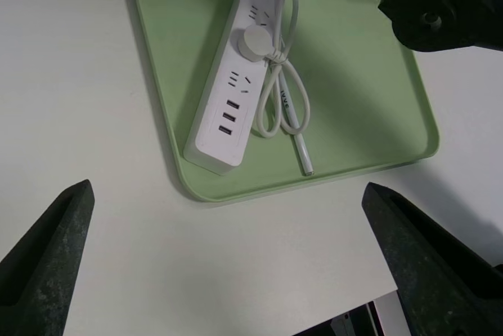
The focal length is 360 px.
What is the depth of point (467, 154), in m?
0.517
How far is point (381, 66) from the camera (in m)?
0.477
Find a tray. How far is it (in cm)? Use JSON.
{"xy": [371, 133], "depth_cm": 44.5}
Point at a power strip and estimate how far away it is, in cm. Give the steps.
Location: (216, 144)
Endpoints: (208, 75), (260, 91)
Span in the image = sqrt((260 - 208)^2 + (91 - 75)^2) = 54 px
Actual span ≈ 5.3 cm
Depth = focal length * actual span / span in the image = 360 * 5.3 / 54 = 35.3 cm
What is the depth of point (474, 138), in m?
0.531
